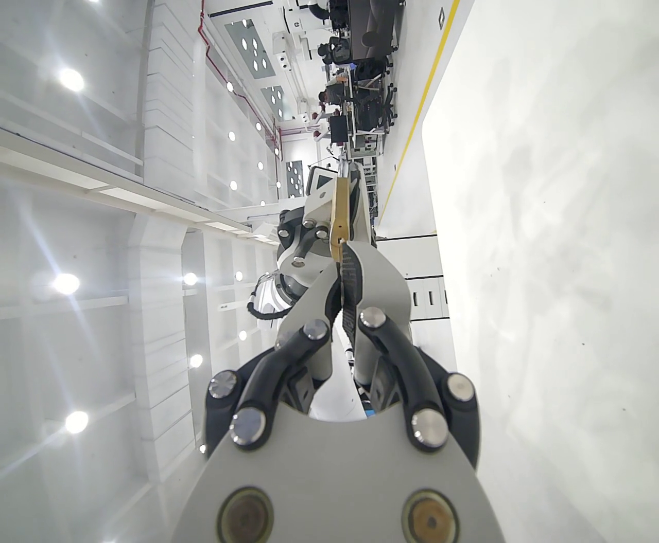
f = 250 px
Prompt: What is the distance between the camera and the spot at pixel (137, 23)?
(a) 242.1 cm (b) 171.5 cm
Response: (a) 242.1 cm

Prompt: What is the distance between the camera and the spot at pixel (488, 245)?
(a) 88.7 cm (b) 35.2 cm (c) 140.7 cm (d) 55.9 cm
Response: (b) 35.2 cm

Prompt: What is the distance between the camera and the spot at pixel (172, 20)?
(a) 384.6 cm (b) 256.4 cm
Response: (b) 256.4 cm

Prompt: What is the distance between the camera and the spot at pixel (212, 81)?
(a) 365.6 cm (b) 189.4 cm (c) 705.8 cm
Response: (a) 365.6 cm

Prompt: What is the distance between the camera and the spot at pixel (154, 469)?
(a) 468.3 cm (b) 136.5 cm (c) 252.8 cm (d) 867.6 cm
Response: (c) 252.8 cm

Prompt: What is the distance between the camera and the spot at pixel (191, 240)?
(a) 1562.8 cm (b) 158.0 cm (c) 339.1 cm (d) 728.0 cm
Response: (c) 339.1 cm

